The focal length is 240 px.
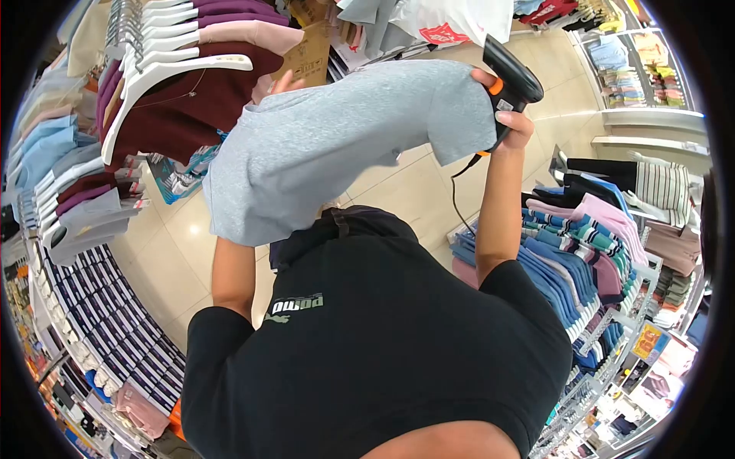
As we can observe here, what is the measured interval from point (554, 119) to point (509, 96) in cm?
219.9

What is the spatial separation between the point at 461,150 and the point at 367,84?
0.159 metres

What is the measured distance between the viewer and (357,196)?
4.428 feet

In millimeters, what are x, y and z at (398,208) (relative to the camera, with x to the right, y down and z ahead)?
(250, -125, 1498)

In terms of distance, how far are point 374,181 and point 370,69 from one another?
1075 mm

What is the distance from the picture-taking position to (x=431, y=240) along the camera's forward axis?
1.506 m

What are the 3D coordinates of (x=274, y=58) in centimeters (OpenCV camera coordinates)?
(-19.1, -38.0, 39.9)

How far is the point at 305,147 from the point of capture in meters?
0.270

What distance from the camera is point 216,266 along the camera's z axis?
334 mm

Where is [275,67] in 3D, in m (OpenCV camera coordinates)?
(-0.195, -0.373, 0.427)

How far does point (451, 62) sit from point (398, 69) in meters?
0.065

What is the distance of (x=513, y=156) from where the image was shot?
0.982ft

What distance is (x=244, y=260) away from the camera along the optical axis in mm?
353

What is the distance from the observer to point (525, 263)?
0.648 m

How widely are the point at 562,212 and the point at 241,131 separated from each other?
1.201 m

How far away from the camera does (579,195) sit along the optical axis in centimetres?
74.6

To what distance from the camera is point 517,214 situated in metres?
0.345
